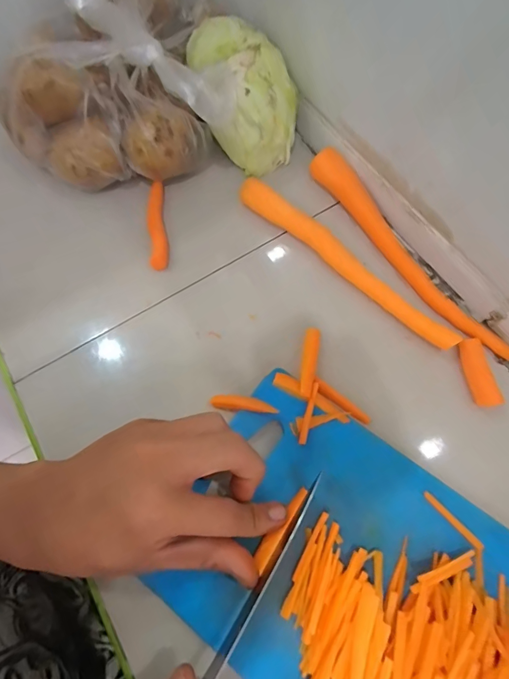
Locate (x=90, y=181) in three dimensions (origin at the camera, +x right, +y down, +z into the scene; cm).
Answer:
(-13.2, -12.8, 30.4)

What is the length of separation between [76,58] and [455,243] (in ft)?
0.980

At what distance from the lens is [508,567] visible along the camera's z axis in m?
0.211

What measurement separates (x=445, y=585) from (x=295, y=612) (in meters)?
0.083

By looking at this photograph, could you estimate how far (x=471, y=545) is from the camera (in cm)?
21.3

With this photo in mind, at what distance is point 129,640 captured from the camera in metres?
0.214

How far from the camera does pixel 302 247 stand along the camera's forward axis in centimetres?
30.1

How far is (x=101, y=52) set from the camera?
27.1 centimetres

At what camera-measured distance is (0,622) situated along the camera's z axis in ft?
0.778

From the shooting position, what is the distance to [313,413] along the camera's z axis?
0.242 m

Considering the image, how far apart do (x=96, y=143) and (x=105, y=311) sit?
12.9cm

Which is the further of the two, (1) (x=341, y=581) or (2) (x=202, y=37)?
(2) (x=202, y=37)

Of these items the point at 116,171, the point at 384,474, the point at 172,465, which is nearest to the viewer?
the point at 172,465

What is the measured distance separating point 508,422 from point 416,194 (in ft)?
0.550

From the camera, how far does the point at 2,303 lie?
0.301 meters

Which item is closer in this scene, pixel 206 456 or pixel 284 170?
pixel 206 456

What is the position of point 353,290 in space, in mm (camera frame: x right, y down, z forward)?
(75, -37, 284)

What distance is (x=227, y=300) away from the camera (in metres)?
0.285

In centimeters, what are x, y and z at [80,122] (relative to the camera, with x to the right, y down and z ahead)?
(-12.9, -16.2, 28.0)

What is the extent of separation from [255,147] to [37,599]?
1.244ft

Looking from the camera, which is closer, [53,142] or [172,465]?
[172,465]

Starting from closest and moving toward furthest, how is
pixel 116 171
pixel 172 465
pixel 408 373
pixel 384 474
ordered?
pixel 172 465, pixel 384 474, pixel 408 373, pixel 116 171
